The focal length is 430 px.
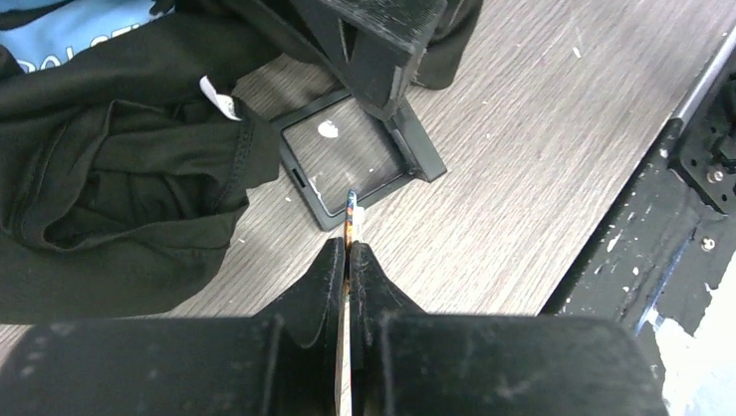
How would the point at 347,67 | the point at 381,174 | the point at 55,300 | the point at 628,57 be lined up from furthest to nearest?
the point at 628,57
the point at 381,174
the point at 55,300
the point at 347,67

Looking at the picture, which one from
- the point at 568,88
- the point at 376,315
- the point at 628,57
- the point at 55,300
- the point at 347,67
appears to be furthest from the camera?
the point at 628,57

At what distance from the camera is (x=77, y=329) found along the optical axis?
0.03m

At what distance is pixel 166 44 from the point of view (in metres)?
0.18

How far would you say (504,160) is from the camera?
0.982ft

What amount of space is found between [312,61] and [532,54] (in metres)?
0.18

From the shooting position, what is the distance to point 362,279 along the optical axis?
105 mm

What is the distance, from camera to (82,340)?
33mm

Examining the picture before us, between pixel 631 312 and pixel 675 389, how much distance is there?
0.211ft

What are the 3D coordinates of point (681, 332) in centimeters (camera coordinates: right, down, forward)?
(23.5, 9.3, 33.0)

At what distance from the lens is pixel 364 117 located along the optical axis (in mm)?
268

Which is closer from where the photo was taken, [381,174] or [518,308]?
[381,174]

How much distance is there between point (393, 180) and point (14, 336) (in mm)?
212

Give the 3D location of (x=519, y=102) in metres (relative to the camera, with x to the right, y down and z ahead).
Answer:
(0.108, -0.076, 0.309)

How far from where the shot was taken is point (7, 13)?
7.40 inches

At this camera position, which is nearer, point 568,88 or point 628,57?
point 568,88

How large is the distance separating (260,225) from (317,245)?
3.4cm

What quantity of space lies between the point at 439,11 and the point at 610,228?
0.27 meters

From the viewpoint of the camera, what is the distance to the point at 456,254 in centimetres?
27.9

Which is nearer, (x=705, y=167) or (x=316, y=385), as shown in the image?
(x=316, y=385)

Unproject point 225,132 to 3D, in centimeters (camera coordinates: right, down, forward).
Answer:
(-6.5, -3.4, 19.3)

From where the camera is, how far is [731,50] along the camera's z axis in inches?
15.53

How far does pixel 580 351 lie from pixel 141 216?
0.21m
